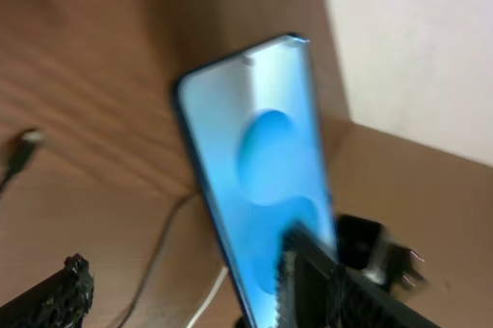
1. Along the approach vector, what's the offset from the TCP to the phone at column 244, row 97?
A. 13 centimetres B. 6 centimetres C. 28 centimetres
B.
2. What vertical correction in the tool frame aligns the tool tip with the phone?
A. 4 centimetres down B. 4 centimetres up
B.
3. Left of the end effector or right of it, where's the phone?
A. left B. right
B.
